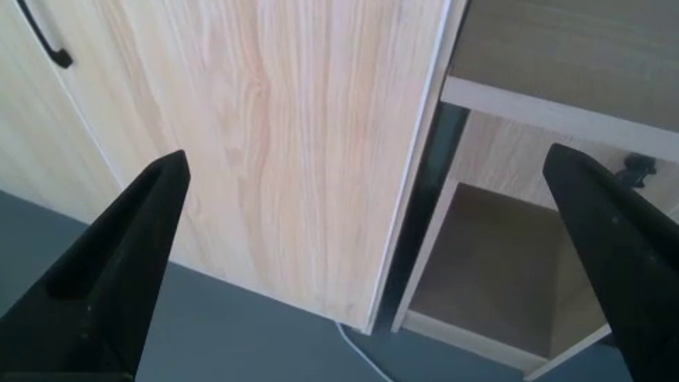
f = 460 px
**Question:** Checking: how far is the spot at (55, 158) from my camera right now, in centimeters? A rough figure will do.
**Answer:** about 70 cm

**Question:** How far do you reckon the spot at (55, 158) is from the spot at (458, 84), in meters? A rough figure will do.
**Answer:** about 0.64 m

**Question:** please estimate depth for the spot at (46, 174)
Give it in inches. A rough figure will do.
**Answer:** about 31 in

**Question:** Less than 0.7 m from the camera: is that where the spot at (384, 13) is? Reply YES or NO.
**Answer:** YES

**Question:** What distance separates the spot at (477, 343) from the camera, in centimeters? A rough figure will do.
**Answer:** about 85 cm

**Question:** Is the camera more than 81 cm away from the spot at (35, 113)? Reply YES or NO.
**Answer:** NO

